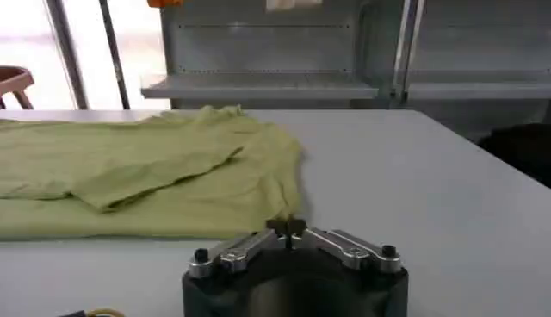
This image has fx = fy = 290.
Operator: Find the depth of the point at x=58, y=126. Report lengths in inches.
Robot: 18.5
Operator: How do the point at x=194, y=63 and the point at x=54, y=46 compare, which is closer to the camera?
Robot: point at x=194, y=63
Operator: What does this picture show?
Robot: A gripper points toward a yellowish-green garment lying on a pale table, with grey metal shelves in the background.
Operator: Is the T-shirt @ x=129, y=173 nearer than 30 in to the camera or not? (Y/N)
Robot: Y.
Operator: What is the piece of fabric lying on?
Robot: The fabric is lying on a pale table.
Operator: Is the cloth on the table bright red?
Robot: No, the cloth on the table is a yellowish green.
